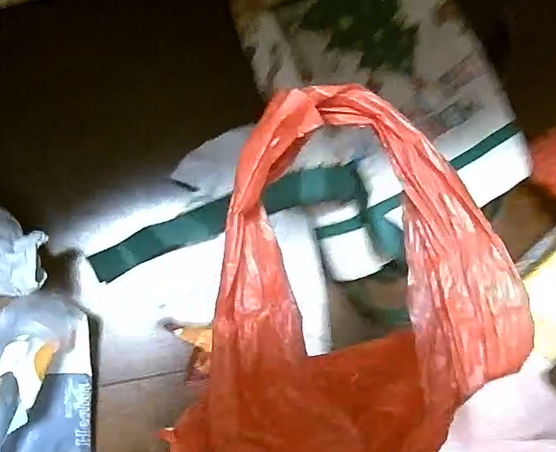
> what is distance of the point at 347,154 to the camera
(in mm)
approx. 308 mm
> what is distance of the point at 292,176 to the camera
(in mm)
approx. 286 mm
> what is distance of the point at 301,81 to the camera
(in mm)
approx. 300 mm
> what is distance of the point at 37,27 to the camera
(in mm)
approx. 326 mm
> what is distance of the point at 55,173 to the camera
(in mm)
approx. 322 mm
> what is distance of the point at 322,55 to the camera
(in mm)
approx. 329 mm
